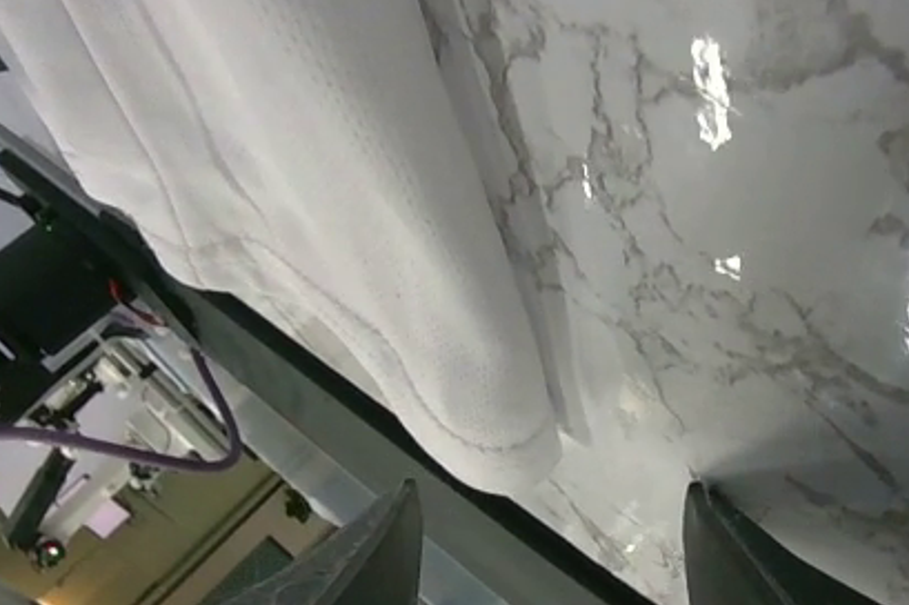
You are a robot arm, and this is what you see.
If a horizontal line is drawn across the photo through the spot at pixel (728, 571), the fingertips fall above it.
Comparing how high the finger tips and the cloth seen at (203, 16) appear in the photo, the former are lower.
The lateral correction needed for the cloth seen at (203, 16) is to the left.
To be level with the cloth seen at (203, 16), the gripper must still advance 2.7 cm.
